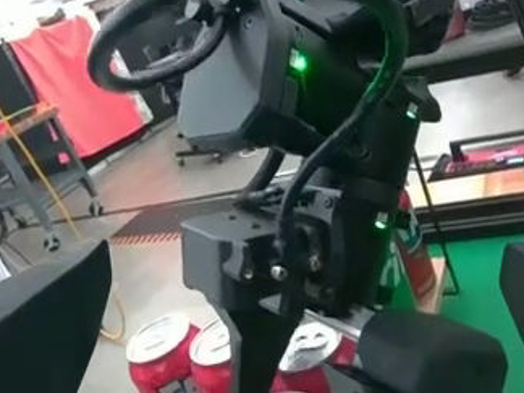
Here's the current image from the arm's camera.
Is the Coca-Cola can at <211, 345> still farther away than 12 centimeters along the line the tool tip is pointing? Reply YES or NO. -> YES.
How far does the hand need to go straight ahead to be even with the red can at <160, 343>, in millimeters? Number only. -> 242
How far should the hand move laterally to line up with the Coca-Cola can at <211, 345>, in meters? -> left: 0.046
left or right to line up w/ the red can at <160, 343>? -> left
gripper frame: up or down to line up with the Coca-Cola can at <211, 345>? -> down
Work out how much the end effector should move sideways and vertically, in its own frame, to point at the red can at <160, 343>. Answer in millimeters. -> left: 89, down: 212
